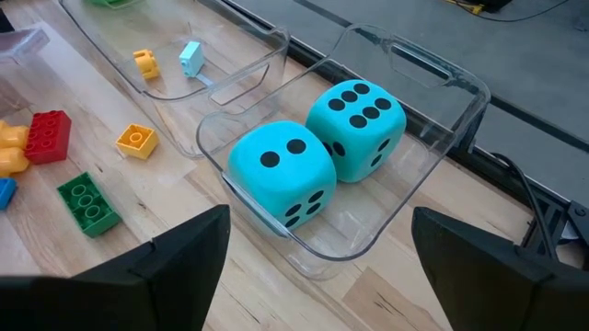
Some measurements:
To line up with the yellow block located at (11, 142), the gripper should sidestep left.
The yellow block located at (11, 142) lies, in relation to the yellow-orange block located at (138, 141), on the left side of it in the image.
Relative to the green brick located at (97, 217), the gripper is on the right.
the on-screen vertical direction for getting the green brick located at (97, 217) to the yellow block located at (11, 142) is up
